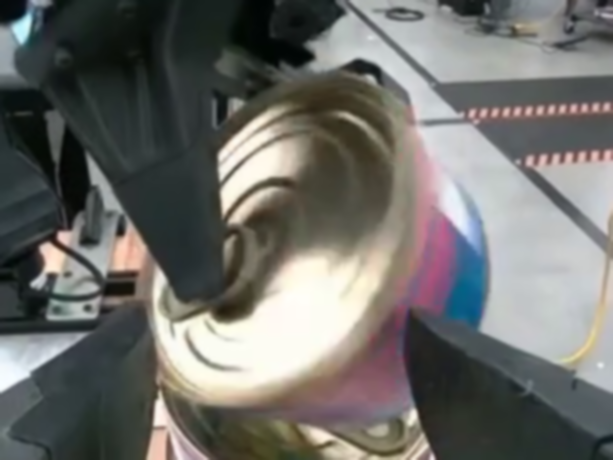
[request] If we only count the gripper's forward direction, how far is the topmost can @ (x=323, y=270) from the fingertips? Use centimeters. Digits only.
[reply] 2.0
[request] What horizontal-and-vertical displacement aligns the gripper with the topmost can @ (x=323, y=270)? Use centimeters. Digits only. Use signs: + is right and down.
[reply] [0.9, -0.2]
